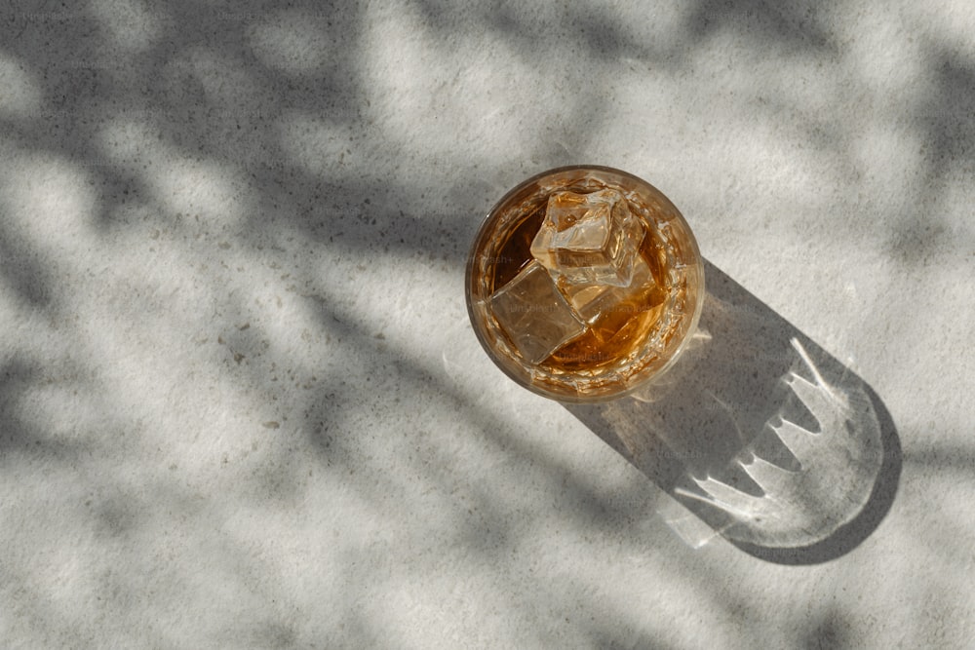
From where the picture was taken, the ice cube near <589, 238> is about 0.463 m away.
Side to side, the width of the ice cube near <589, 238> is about 0.033 m.
